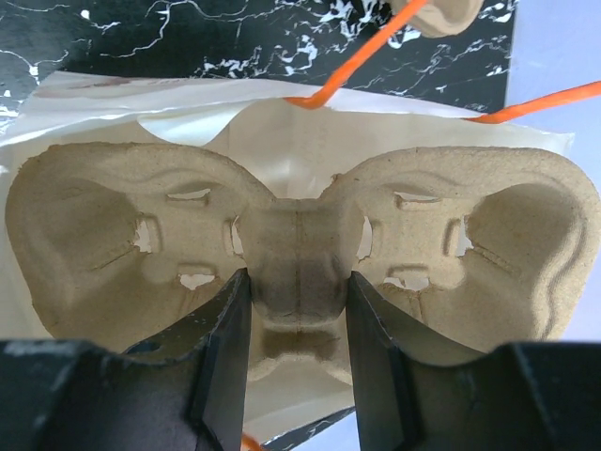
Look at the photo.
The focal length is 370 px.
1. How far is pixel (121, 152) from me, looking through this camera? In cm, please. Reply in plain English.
From the viewpoint of this photo, pixel (121, 152) is 11.5cm away.
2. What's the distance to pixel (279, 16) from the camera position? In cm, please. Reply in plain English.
In this image, the depth of pixel (279, 16) is roughly 34.4cm.
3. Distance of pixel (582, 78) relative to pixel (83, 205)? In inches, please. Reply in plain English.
The direct distance between pixel (83, 205) and pixel (582, 78) works out to 21.5in.
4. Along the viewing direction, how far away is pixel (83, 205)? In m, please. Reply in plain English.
The camera is separated from pixel (83, 205) by 0.140m.
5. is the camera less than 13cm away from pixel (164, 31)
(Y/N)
N
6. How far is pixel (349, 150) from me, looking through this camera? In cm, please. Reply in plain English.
The range from the camera to pixel (349, 150) is 32.1cm.
